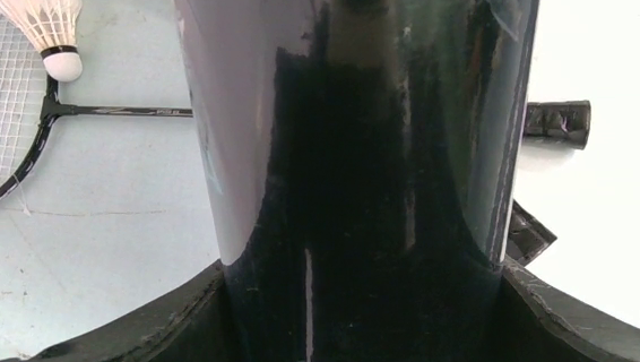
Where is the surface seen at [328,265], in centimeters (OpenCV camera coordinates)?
(0.2, 1.5, 8.5)

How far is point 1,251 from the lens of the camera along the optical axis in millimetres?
425

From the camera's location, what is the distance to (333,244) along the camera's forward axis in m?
0.083

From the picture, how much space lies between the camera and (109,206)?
40.4 cm

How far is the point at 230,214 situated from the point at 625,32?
1.093ft

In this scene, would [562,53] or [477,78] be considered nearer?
[477,78]

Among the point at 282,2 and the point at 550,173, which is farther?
the point at 550,173

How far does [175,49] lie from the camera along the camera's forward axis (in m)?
0.414

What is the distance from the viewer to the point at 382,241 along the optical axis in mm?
82

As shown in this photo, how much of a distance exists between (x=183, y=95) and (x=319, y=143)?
0.350 meters

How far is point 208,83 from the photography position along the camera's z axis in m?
0.082

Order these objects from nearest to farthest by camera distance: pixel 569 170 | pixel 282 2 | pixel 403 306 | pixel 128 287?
1. pixel 282 2
2. pixel 403 306
3. pixel 569 170
4. pixel 128 287

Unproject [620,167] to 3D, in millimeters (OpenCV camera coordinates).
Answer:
(197, -9, 299)

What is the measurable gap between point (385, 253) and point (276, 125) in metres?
0.028

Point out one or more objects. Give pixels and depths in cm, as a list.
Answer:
- black tube [366,151]: 7.5 cm

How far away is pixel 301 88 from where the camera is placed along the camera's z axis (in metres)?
0.072

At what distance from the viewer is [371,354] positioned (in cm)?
9.4
